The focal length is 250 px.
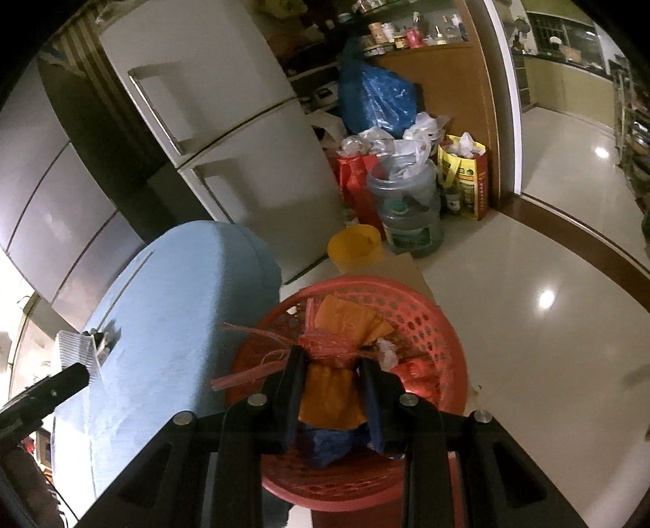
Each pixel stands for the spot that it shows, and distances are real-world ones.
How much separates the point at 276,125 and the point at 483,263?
0.936 m

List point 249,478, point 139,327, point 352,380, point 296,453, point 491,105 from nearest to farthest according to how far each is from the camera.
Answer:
point 249,478, point 352,380, point 296,453, point 139,327, point 491,105

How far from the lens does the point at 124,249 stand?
0.666 m

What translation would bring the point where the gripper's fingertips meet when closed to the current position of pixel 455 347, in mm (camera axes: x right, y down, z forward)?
(108, 18, 62)

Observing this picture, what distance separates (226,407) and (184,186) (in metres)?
1.433

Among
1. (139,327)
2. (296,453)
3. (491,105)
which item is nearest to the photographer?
(296,453)

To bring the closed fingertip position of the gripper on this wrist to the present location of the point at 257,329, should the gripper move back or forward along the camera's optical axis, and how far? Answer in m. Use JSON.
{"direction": "forward", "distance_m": 0.156}

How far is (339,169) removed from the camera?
38.51 inches

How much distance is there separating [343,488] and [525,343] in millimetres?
743

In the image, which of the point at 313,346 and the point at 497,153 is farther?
the point at 497,153

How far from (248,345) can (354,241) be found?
0.699 m

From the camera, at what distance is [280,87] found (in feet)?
2.229

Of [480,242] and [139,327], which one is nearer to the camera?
[139,327]

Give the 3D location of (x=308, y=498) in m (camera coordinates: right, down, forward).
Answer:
(-0.016, 0.172, 0.146)

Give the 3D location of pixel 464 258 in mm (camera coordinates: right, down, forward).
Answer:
(547, -107, 892)

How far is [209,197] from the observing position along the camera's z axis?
30.11 inches

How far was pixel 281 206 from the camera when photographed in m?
0.944

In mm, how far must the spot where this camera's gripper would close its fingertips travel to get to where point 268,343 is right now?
180

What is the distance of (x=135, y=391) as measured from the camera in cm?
23.3

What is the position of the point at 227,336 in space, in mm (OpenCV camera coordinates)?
(-110, 57, 253)

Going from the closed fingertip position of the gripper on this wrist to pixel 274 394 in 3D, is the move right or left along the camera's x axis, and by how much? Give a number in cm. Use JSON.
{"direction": "left", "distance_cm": 1.9}

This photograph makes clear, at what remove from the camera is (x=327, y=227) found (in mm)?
1099

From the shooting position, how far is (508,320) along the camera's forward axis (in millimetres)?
667

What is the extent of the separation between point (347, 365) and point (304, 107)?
1.349 meters

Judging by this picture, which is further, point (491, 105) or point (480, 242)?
point (480, 242)

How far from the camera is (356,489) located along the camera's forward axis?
0.534 feet

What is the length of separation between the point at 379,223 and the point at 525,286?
65.4 centimetres
